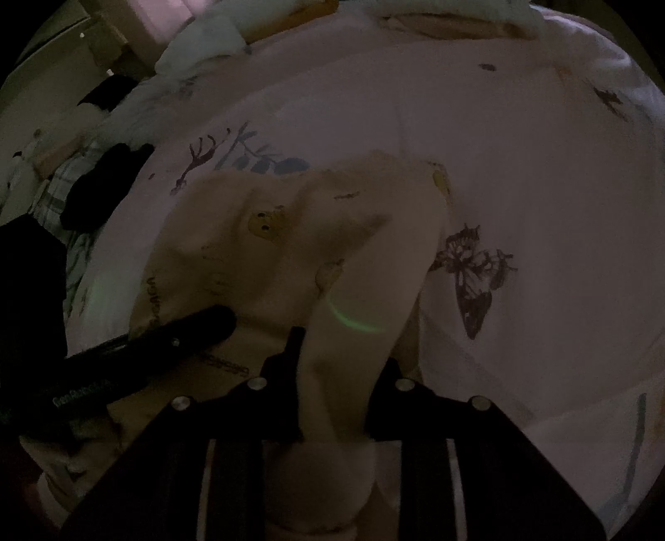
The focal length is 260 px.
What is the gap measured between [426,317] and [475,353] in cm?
2.9

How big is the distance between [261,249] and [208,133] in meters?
0.35

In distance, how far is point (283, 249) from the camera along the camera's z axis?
150mm

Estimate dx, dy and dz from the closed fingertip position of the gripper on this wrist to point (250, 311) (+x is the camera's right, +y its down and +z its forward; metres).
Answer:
(-0.046, -0.019, 0.018)

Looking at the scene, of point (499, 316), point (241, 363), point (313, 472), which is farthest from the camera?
point (241, 363)

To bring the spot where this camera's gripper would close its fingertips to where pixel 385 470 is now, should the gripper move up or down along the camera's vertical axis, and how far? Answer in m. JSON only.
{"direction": "down", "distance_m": 0.048}

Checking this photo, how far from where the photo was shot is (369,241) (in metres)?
0.12

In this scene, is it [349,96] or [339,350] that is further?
[349,96]

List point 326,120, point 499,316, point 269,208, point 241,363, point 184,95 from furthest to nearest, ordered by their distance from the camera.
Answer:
point 184,95 → point 326,120 → point 269,208 → point 241,363 → point 499,316

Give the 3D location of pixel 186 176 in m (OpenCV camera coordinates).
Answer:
(-0.200, -0.147, 0.311)

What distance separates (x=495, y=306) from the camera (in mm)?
103

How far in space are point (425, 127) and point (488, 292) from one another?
141 millimetres

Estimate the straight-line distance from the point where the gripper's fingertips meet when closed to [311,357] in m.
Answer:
0.04

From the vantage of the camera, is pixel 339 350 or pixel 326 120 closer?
pixel 339 350

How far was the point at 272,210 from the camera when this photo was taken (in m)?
0.16

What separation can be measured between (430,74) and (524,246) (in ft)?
0.75

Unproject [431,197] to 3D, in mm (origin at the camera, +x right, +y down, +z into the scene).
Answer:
(57, -45, 131)

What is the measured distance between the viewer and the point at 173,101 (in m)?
0.50

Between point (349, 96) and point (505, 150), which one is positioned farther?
point (349, 96)

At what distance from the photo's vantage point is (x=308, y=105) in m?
0.26

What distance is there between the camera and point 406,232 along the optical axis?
4.70 inches

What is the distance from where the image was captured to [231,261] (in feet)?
0.49

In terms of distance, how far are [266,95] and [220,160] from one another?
0.16 m

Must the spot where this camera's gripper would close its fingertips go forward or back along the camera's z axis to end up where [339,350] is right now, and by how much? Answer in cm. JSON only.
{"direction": "back", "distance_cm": 3.3}

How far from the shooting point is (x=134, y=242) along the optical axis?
0.30 meters

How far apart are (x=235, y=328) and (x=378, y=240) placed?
93mm

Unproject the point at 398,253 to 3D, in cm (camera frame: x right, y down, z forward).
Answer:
(3.2, -1.2, 11.4)
